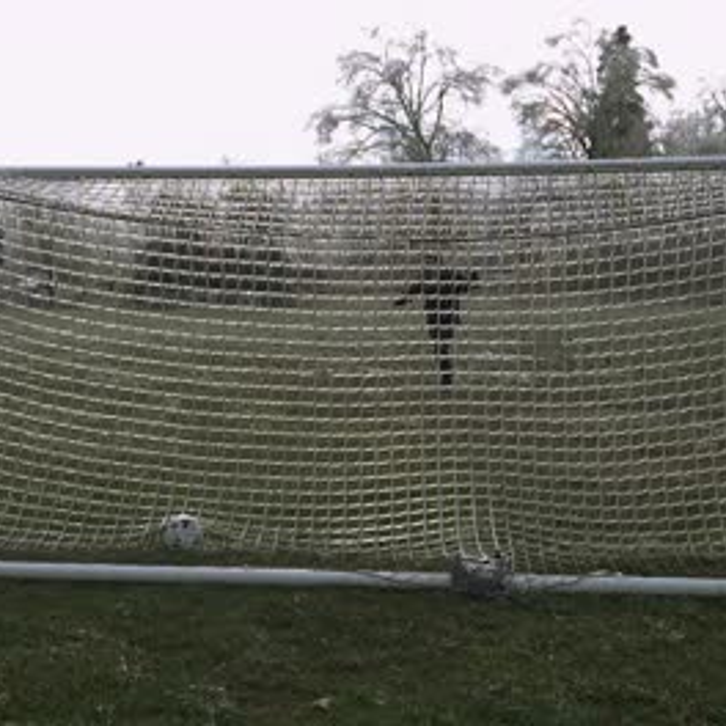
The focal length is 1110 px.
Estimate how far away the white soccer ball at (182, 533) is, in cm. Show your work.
Endpoints: (161, 530), (204, 530)
Physical size: about 20.8 cm
Size in the image = 204 - 161 = 43 px
Distance = focal length * physical size / size in the image = 1110 * 20.8 / 43 = 536.9 cm
